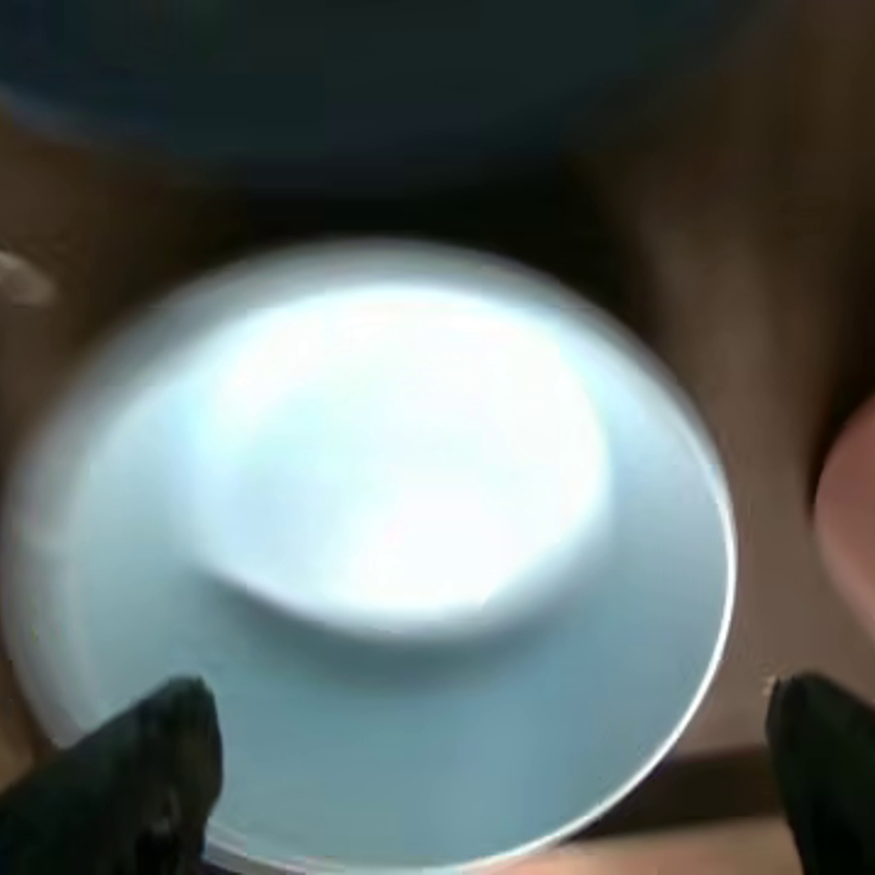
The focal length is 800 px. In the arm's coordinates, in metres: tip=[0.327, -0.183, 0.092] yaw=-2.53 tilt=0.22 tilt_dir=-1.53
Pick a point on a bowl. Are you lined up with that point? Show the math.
Bowl: at (372, 534)
Spot straight below the gripper: (436, 473)
Error right in the image ≈ -0.015 m
Error up in the image ≈ -0.015 m
Image right, in the arm's axes = (cos(yaw), sin(yaw)) = (cos(-2.53), sin(-2.53)) = (-0.819, -0.574)
Image up, in the arm's axes = (-sin(yaw), cos(yaw)) = (0.574, -0.819)
Move = error right · image right + error up · image up = -0.015 · (-0.819, -0.574) + (-0.015) · (0.574, -0.819) = (0.004, 0.021) m
New position = tip + move = (0.327, -0.183) + (0.004, 0.021) = (0.331, -0.162) m
Distance to move = √(0.004² + 0.021²) = 0.021 m
Lined up (within 0.02 m)? 0.021 ≥ 0.02, so no
